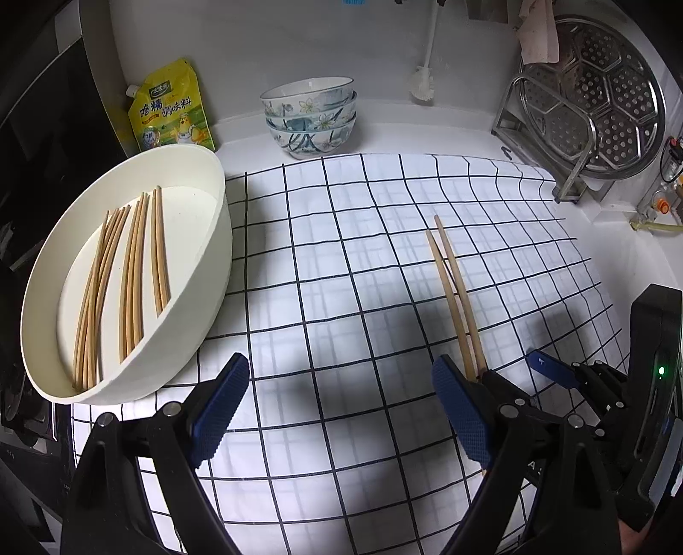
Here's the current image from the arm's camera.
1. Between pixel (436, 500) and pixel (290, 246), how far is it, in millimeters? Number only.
256
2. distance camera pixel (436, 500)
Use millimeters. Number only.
137
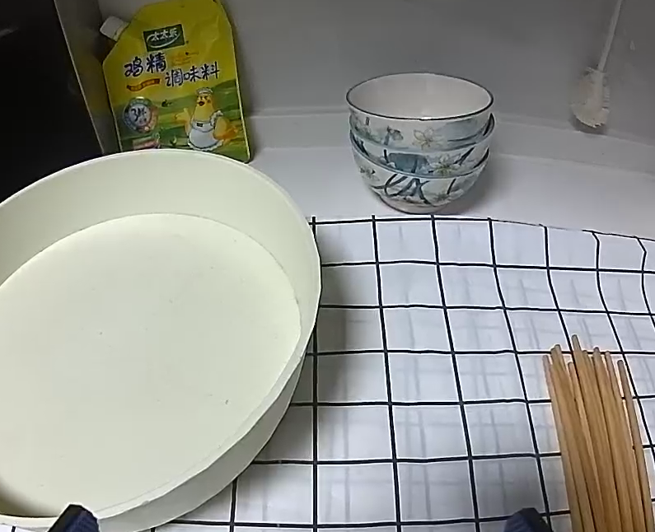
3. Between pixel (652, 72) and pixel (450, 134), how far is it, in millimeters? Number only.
302
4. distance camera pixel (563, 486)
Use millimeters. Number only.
268
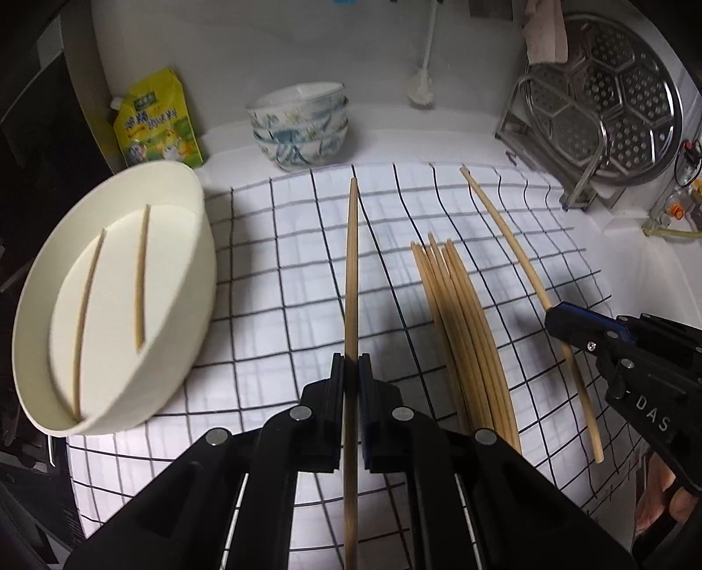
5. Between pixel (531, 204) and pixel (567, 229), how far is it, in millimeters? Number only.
68
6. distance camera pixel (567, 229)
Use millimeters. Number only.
290
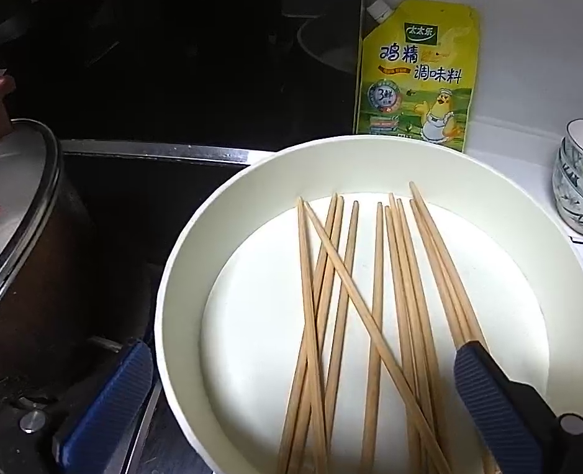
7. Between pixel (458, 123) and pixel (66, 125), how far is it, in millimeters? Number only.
498
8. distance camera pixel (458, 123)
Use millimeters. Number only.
380
